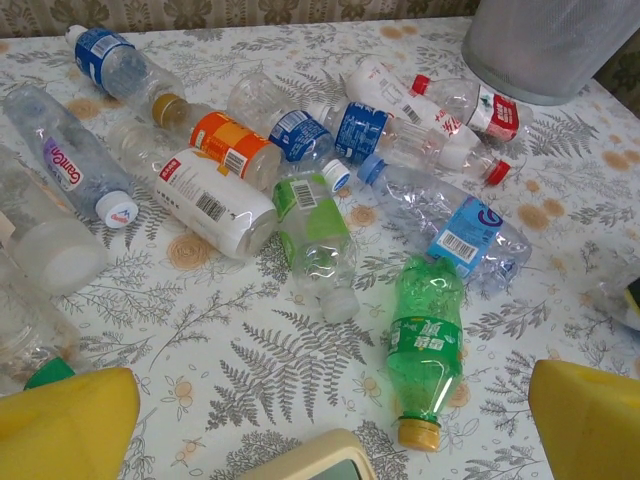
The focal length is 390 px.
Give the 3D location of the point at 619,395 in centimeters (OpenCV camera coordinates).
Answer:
(5.5, 2.9, 7.1)

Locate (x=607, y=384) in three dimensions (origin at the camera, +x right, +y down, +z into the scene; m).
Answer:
(0.056, 0.029, 0.077)

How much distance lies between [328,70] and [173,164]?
32.7cm

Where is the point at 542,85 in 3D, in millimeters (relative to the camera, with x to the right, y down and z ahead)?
(341, -241, 600)

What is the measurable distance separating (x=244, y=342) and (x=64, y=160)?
0.232 metres

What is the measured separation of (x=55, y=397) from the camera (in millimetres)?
76

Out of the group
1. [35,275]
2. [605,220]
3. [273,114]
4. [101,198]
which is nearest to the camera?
[35,275]

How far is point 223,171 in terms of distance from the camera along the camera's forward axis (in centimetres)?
35.8

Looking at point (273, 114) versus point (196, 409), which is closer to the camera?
point (196, 409)

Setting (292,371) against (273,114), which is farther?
(273,114)

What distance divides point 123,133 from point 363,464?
1.196ft

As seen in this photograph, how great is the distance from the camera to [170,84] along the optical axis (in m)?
0.435

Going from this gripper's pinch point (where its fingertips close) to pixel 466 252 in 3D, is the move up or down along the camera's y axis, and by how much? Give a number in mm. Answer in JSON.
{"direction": "up", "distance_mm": 23}

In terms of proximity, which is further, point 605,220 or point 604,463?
point 605,220

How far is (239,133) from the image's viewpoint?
392 mm

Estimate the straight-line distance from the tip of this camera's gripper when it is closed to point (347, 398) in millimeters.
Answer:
256

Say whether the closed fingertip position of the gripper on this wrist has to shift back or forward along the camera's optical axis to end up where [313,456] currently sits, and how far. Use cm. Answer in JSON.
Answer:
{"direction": "forward", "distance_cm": 18.6}

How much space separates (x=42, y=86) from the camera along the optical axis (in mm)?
465

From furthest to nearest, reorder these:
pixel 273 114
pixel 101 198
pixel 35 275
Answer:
1. pixel 273 114
2. pixel 101 198
3. pixel 35 275

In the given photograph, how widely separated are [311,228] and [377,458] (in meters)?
0.195

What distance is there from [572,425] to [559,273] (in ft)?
1.387

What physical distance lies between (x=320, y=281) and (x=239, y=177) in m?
0.131

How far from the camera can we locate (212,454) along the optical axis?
290 mm

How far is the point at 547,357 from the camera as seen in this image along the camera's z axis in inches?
14.95

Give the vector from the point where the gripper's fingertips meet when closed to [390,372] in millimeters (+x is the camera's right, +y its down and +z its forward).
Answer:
(53, 73, 224)

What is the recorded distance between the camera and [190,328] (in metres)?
0.338

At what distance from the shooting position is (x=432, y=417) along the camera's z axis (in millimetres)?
292
